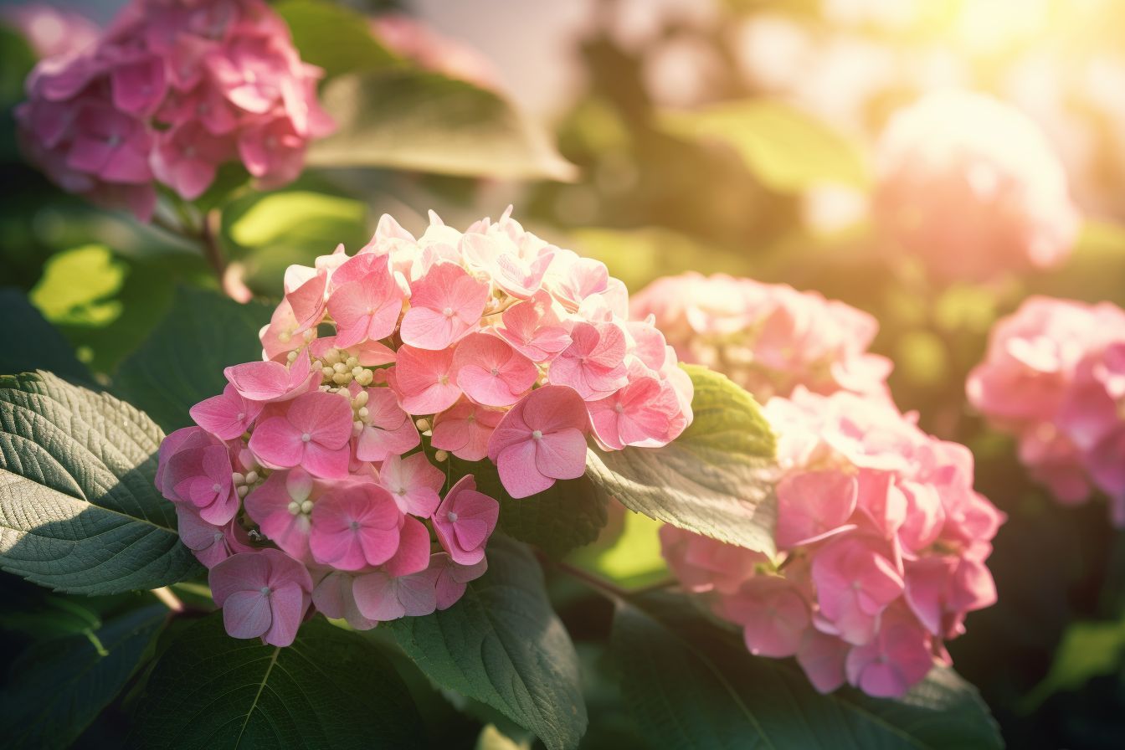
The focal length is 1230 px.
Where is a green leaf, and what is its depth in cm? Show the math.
Pixel: (432, 130)
Edge pixels: (324, 107), (574, 167)
Size in the image = √((574 - 324)² + (167 - 107)²) = 257 px
Physical size ≈ 11.1 cm
Depth = focal length × physical size / size in the image = 1230 × 11.1 / 257 = 53.1 cm
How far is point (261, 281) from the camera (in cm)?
56.9
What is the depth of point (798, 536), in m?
0.36
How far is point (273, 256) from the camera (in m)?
0.56
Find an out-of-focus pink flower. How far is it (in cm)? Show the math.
Pixel: (853, 547)
Edge pixels: (762, 654), (944, 442)
Size in the image = √((944 - 762)² + (654 - 442)²) = 279 px
Physical size ≈ 8.5 cm
Depth = focal length × physical size / size in the image = 1230 × 8.5 / 279 = 37.5 cm
